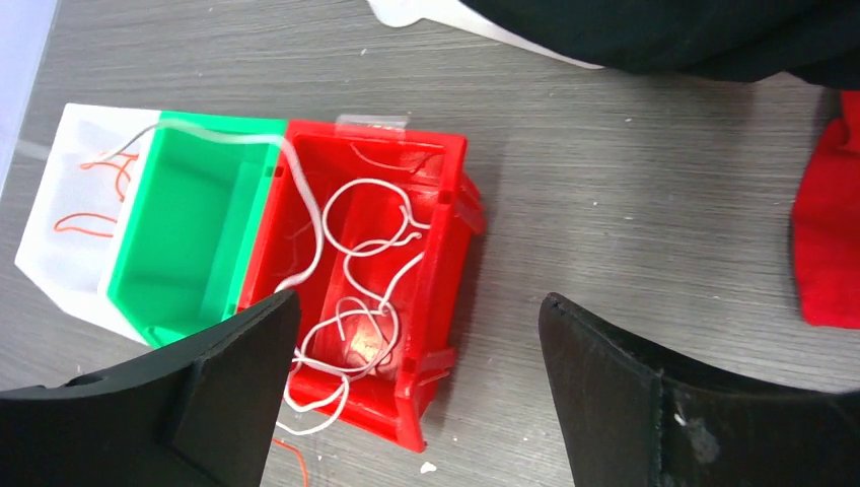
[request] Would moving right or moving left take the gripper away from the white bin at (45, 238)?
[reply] right
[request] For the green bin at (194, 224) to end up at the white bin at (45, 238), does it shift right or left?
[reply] left
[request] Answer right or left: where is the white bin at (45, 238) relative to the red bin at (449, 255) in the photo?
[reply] left
